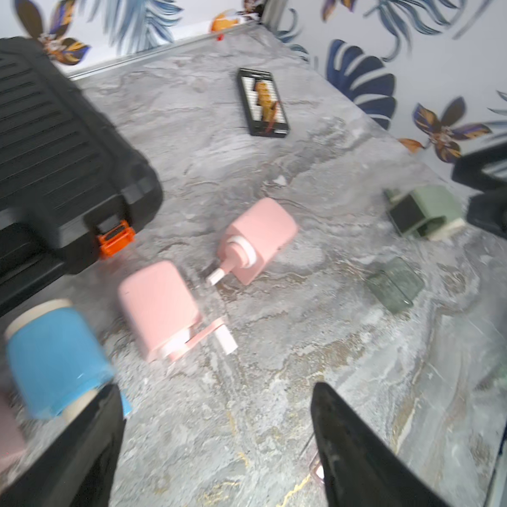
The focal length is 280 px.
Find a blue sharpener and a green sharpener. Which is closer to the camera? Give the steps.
Blue sharpener: at (56, 355), depth ≈ 19.8 cm
Green sharpener: at (426, 210), depth ≈ 40.5 cm
Comparison: 19.8 < 40.5
Closer to the camera: blue sharpener
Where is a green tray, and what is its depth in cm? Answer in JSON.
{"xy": [395, 284], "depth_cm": 40.1}
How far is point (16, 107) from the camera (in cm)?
29.2
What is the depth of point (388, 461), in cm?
6.6
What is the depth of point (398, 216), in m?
0.442
